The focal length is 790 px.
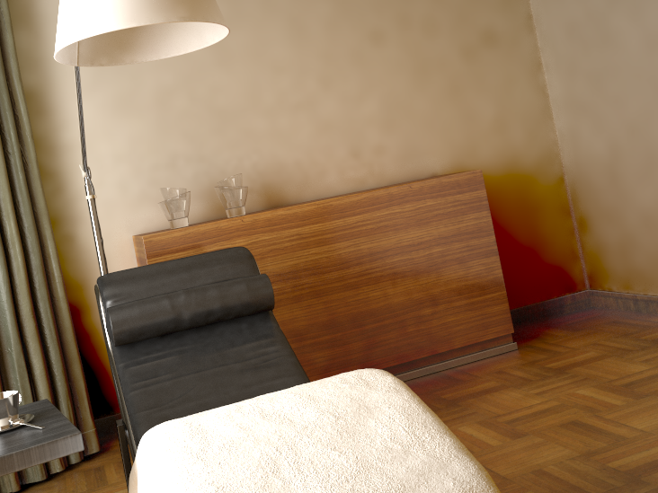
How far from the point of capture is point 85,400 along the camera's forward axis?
3475 mm

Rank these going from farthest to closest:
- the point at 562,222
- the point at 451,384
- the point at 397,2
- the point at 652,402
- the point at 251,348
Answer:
1. the point at 562,222
2. the point at 397,2
3. the point at 451,384
4. the point at 652,402
5. the point at 251,348

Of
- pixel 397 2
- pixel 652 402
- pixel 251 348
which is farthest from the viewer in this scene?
pixel 397 2

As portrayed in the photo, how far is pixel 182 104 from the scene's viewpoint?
3850mm

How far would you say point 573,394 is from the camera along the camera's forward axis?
3.17m

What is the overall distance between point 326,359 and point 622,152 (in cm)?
188

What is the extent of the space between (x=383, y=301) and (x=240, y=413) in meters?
1.99

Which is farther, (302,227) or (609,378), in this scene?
(302,227)

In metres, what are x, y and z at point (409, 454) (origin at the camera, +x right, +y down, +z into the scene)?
(0.16, 0.41, 1.64)

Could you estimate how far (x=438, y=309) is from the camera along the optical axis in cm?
384

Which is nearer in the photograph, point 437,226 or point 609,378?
point 609,378

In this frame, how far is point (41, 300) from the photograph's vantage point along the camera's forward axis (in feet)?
11.0

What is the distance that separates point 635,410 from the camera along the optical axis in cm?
288

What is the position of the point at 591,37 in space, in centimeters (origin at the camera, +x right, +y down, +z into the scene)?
(138, -109, 412)

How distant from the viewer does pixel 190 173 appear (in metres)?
3.87

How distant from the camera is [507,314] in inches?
156

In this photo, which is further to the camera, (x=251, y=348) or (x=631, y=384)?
(x=631, y=384)

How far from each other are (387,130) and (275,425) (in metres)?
2.71

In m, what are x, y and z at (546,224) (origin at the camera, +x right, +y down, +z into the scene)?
(1.23, -0.13, 4.56)

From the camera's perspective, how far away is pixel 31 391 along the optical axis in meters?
3.24

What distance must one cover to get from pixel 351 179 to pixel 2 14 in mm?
1871

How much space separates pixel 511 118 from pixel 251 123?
1.52 meters

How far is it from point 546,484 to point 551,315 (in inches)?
88.6
